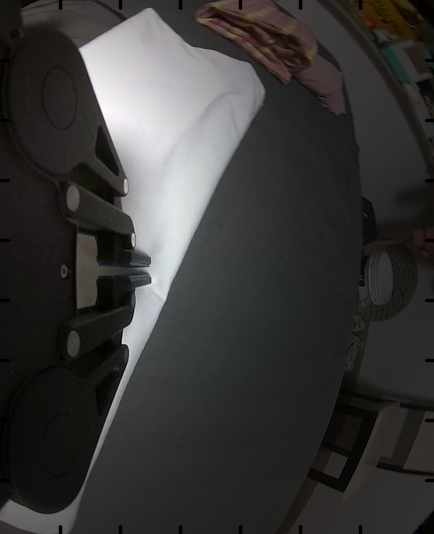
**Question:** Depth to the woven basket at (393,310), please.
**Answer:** Approximately 1.11 m.

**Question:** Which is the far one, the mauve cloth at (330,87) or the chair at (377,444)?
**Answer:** The chair.

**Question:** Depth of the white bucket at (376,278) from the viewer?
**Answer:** Approximately 0.93 m.

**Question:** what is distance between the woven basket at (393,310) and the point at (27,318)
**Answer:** Approximately 1.59 m.

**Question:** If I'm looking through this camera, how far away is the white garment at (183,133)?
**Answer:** Approximately 0.16 m.

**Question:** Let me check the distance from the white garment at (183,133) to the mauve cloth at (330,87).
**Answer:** Approximately 0.37 m.

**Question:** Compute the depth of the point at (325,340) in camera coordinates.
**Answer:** Approximately 0.28 m.

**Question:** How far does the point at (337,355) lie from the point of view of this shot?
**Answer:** Approximately 0.30 m.

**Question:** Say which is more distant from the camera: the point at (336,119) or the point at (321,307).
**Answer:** The point at (336,119).

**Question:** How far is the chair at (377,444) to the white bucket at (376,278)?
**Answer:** Approximately 0.76 m.

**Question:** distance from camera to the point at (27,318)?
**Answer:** Approximately 0.04 m.

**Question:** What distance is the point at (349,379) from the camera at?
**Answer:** Approximately 1.18 m.

